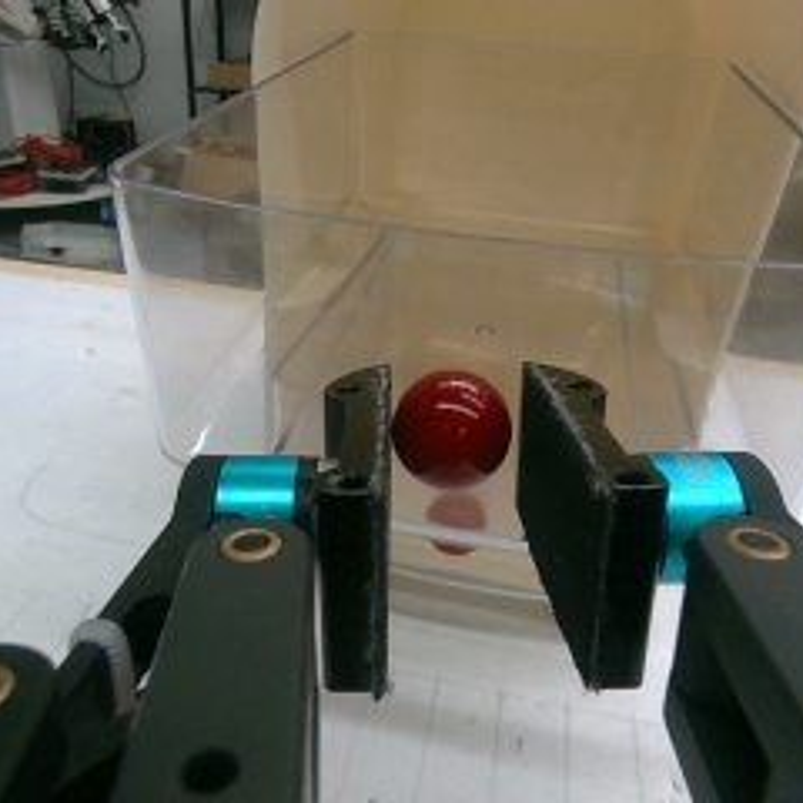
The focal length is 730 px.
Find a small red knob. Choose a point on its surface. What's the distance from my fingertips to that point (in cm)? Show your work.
Where the fingertips would meet: at (438, 443), depth ≈ 11.2 cm
Small red knob: at (450, 429), depth ≈ 10.9 cm
Ahead = object depth - fingertip depth = 10.9 - 11.2 = -0.3 cm
Right of the fingertips ≈ 0.2 cm
Down from the fingertips ≈ -0.2 cm
Total distance = √(ahead² + right² + down²) = √((-0.3)² + 0.2² + (-0.2)²) = 0.4 cm
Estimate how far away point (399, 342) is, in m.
0.123
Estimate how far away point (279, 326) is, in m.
0.124
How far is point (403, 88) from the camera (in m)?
0.290
